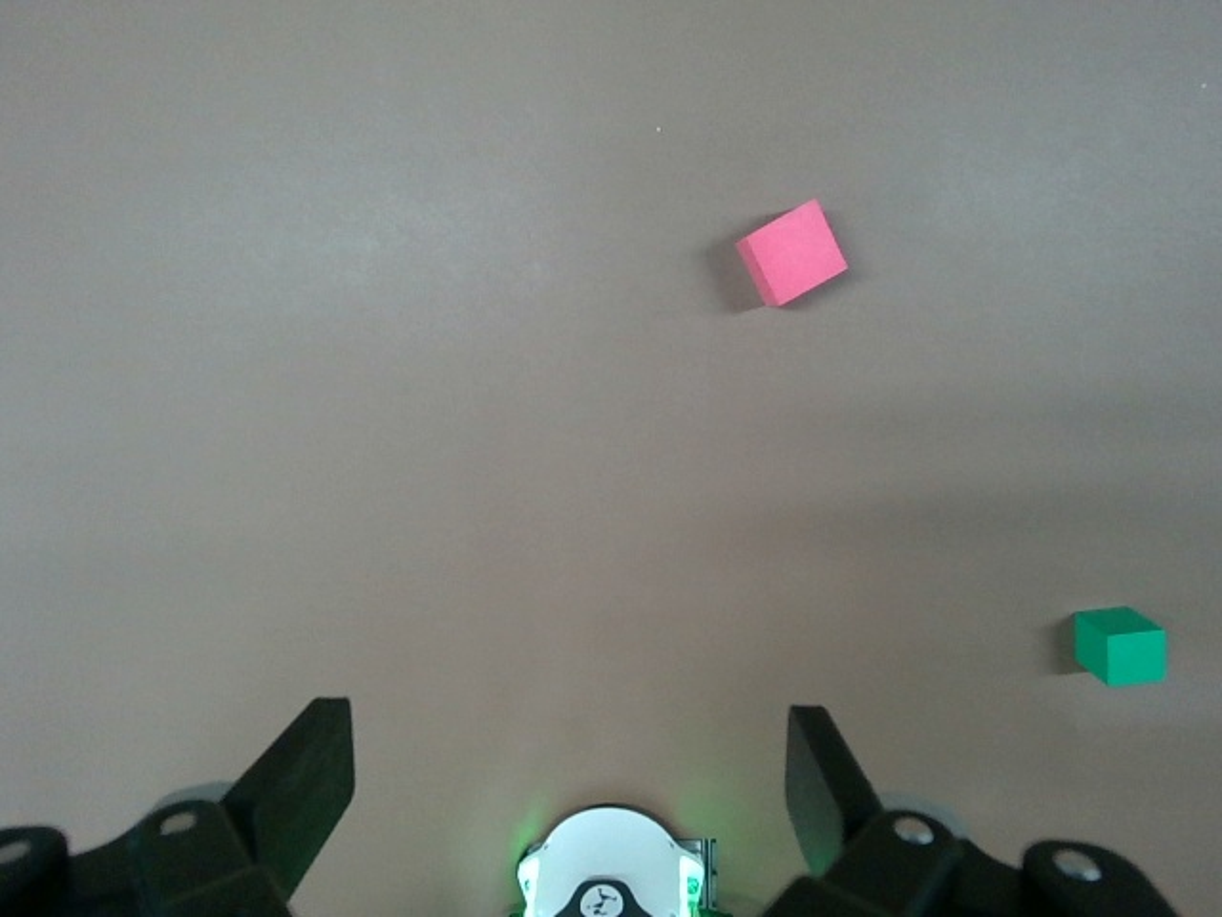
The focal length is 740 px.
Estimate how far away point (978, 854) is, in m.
0.107
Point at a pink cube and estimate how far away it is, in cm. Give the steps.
Pixel: (795, 253)
Endpoints: (775, 221), (810, 291)
Size in the image = sqrt((810 - 775)^2 + (291 - 221)^2) = 78 px
Actual size ≈ 6.0 cm
Distance = focal length * actual size / size in the image = 740 * 6.0 / 78 = 56.9 cm
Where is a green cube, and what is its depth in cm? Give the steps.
Pixel: (1119, 648)
Endpoints: (1115, 609), (1123, 687)
Size in the image = sqrt((1123 - 1115)^2 + (687 - 609)^2) = 78 px
Actual size ≈ 6.8 cm
Distance = focal length * actual size / size in the image = 740 * 6.8 / 78 = 64.5 cm
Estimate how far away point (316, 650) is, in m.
0.714
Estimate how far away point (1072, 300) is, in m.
0.623
